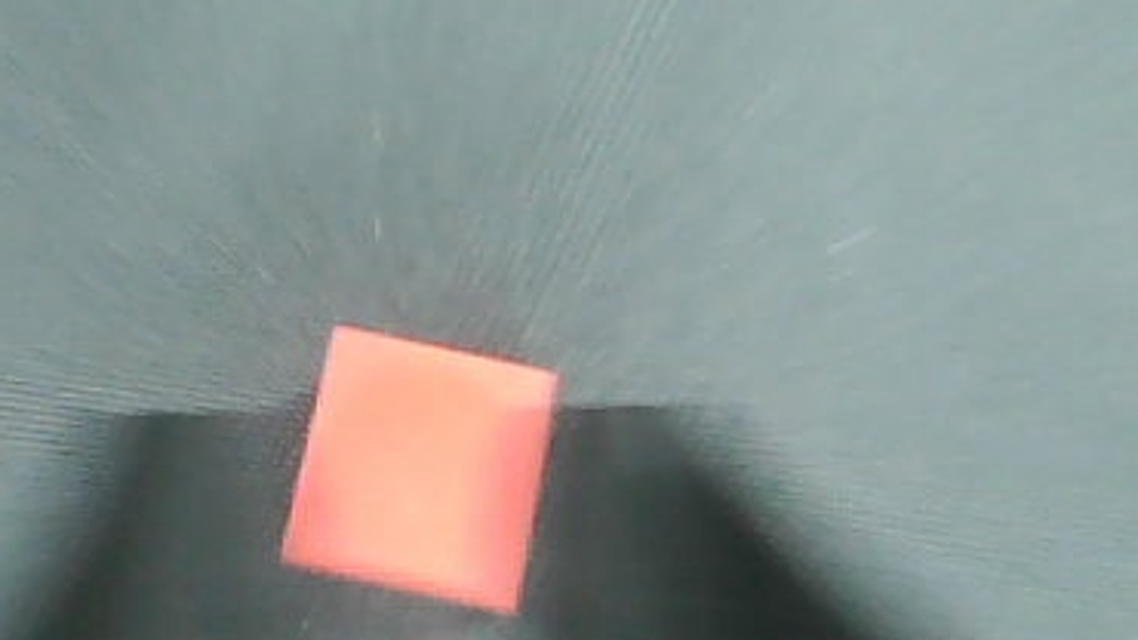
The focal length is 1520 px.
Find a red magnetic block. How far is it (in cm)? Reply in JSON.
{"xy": [429, 438], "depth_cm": 24.6}
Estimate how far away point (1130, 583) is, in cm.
27.0
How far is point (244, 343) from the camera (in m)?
0.28
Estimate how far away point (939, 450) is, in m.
0.28
